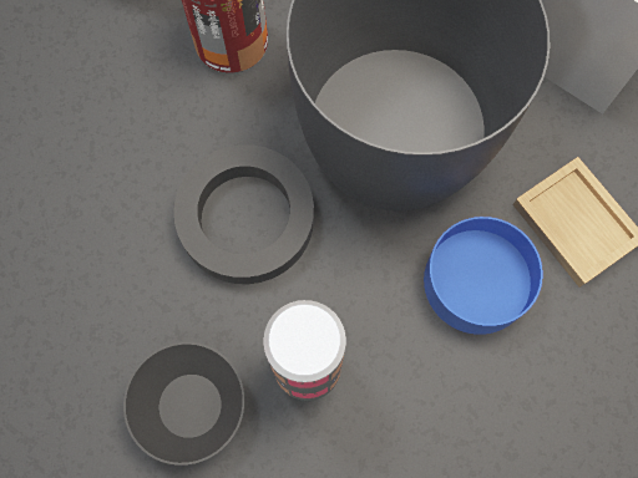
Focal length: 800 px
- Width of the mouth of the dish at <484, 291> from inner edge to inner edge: 8.5 centimeters
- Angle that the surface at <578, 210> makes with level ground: 0°
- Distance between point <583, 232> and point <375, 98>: 21.0 centimeters
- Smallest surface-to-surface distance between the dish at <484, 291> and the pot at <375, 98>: 2.3 centimeters
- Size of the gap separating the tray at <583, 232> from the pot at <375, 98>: 3.9 centimeters
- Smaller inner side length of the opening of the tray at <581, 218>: 5.2 centimeters
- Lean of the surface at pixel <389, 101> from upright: 90°
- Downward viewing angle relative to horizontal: 73°
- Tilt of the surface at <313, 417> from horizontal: 0°
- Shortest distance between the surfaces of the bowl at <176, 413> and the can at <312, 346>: 2.5 centimeters
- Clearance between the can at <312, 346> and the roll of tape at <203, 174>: 5.2 centimeters
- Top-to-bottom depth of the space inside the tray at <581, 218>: 0.8 centimeters
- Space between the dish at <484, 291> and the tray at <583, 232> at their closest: 2.2 centimeters
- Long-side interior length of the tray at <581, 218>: 7.3 centimeters
